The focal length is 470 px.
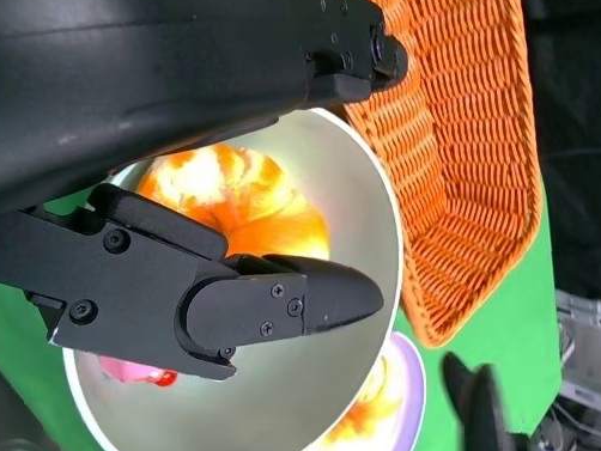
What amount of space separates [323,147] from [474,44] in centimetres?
19.2

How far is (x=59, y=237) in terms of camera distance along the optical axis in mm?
90

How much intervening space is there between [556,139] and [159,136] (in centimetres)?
92.8

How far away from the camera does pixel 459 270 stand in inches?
16.06

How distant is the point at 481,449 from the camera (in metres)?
0.16

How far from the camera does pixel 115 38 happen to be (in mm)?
70

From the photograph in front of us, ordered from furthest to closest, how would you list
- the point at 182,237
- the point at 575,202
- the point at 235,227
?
the point at 575,202 > the point at 235,227 > the point at 182,237

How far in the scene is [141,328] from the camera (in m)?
0.10

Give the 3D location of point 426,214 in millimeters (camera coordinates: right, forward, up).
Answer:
(118, 435, 10)

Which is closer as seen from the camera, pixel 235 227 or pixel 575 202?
pixel 235 227

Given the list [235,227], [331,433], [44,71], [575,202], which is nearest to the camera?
[44,71]

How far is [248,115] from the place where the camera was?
91 mm

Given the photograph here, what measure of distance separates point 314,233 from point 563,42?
28.86 inches

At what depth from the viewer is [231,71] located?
0.09m

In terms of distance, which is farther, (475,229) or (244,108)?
(475,229)

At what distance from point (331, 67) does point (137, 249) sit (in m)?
0.07

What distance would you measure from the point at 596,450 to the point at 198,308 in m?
3.46

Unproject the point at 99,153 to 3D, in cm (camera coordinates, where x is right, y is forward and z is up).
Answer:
(-3.0, 7.1, 1.1)

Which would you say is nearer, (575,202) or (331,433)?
(331,433)

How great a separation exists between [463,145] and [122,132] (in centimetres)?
39.3

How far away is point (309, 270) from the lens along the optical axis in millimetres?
129

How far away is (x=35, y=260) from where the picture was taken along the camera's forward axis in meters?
0.09

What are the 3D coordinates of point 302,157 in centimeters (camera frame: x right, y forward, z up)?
(0.1, 27.9, 4.0)
